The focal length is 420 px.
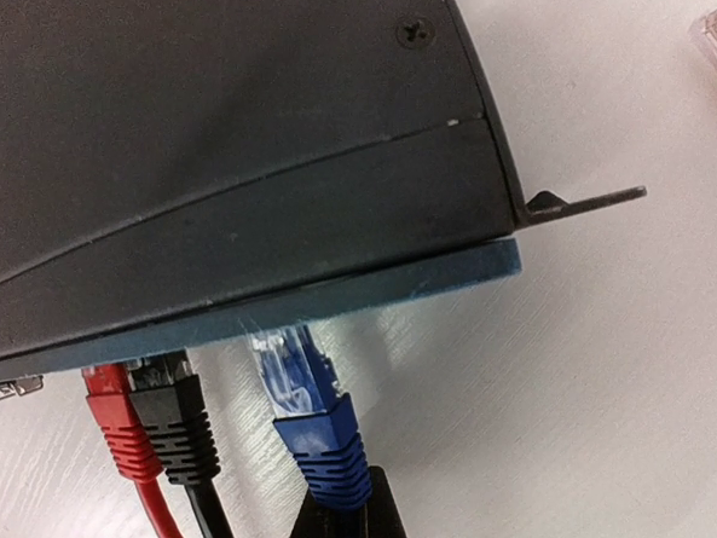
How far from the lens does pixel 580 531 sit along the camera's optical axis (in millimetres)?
90

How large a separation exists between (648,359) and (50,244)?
137 mm

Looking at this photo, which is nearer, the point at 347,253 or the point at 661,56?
the point at 347,253

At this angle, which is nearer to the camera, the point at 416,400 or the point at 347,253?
the point at 347,253

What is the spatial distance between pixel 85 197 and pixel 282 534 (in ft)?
0.341

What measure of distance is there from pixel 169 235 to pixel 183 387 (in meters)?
0.033

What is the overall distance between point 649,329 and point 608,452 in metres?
0.034

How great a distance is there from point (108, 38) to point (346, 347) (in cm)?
8.6

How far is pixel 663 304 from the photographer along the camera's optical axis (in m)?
0.086

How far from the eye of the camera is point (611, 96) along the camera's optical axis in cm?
8.6

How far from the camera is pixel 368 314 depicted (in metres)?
0.098

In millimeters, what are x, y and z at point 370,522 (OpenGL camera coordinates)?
(3, -49, -69)

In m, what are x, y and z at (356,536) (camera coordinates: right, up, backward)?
(0.000, -0.054, -0.073)

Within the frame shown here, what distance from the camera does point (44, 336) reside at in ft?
0.210

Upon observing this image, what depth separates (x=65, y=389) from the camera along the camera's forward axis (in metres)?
0.115

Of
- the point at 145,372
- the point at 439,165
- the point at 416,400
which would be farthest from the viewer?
the point at 416,400

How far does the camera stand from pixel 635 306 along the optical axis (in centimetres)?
8.7

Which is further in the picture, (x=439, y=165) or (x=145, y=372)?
(x=145, y=372)

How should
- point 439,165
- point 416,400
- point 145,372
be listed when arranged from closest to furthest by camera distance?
point 439,165 → point 145,372 → point 416,400

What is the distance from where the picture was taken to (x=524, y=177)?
0.299ft

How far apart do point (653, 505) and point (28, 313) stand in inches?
6.51

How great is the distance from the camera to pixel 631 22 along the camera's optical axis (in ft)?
0.275

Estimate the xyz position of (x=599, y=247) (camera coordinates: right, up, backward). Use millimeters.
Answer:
(58, 5, -89)
